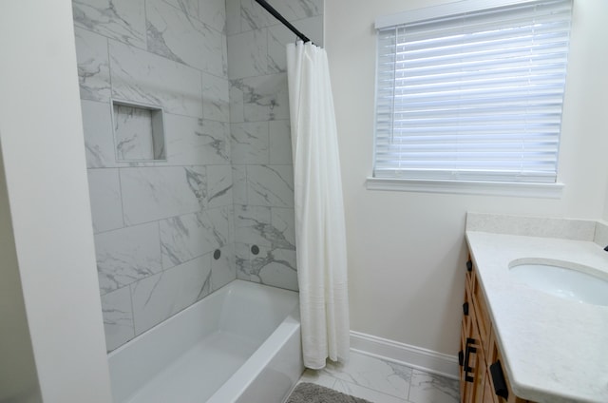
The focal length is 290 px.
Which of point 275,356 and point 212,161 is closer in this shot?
point 275,356

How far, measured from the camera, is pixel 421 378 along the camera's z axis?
1734mm

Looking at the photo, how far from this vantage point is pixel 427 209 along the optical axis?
1675mm

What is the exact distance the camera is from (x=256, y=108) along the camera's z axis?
2041 mm

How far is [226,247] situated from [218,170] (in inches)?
23.4

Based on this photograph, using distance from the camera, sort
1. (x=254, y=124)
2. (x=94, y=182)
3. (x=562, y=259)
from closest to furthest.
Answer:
(x=562, y=259)
(x=94, y=182)
(x=254, y=124)

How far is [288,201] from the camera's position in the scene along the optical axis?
204 centimetres

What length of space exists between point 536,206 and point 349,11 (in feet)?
4.91

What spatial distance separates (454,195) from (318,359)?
49.2 inches

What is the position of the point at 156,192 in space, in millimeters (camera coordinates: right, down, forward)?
(-851, -52, 1646)

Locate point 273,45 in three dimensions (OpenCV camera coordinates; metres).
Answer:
(-0.21, -1.06, 1.94)

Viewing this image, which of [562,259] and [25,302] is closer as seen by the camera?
[25,302]

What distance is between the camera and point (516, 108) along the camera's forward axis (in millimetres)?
1449

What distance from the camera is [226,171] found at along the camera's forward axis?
7.05 ft

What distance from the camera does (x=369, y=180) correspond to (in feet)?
5.88

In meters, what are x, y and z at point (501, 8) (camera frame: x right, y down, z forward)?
(0.97, -0.95, 1.41)

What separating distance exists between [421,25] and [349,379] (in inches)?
82.6

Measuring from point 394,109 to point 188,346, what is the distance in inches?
78.5

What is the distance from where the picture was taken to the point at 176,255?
1.79 metres

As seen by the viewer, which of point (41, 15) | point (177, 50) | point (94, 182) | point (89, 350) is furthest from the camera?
point (177, 50)

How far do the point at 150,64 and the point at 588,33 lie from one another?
2149mm

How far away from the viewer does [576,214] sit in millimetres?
1396

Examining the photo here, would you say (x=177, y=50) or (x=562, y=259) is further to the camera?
(x=177, y=50)
